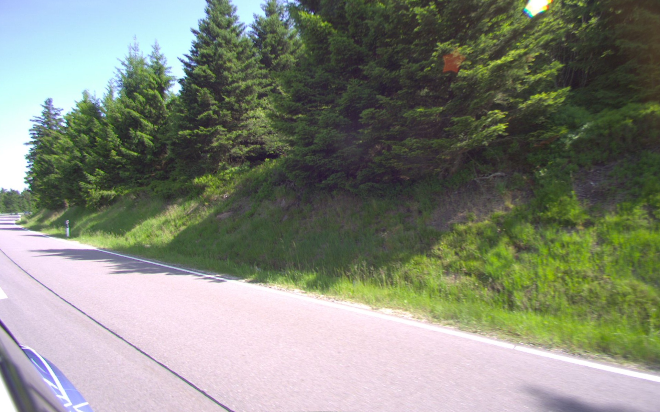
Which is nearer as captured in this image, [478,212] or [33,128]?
[478,212]

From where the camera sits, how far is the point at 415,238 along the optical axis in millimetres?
8234

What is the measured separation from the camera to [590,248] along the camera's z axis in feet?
19.3

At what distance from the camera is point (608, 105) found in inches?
350

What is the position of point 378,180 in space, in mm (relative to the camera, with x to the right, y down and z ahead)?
(1731, -759, 10957)

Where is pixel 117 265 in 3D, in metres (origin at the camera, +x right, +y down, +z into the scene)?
(-6.07, 1.72, 10.05)

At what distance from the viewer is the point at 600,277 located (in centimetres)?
545

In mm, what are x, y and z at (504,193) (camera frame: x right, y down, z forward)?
(4194, -269, 8003)

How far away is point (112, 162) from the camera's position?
28984 millimetres

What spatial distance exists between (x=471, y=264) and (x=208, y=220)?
1153cm

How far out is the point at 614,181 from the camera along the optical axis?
22.1ft

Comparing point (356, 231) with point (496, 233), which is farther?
point (356, 231)

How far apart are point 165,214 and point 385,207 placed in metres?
14.2

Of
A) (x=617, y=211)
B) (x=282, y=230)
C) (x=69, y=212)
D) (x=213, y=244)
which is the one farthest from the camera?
(x=69, y=212)

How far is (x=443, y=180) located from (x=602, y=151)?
10.9 feet

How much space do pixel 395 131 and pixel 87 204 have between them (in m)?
29.1

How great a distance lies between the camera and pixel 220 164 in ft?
62.5

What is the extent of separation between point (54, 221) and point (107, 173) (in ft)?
50.4

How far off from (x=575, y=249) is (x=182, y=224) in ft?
52.2

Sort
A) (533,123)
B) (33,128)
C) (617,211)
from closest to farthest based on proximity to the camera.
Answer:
(617,211)
(533,123)
(33,128)

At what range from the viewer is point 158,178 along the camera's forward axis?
1129 inches

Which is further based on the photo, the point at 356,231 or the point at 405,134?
the point at 356,231

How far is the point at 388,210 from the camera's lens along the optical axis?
970cm
